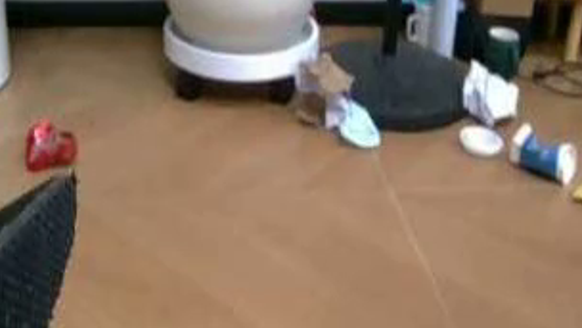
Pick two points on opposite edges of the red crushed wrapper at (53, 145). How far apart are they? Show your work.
True span ~ 10.8 cm
Endpoints: (25, 145), (77, 145)
Span in the image = 77 - 25 = 52 px
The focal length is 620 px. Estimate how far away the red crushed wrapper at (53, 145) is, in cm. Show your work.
Depth = focal length * true span / span in the image = 620 * 10.8 / 52 = 128.8 cm
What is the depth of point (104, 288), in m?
0.974
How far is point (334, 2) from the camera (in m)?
1.949
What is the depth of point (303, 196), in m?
1.197
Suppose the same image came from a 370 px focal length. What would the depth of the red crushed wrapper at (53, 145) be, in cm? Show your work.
Depth = focal length * true span / span in the image = 370 * 10.8 / 52 = 76.8 cm
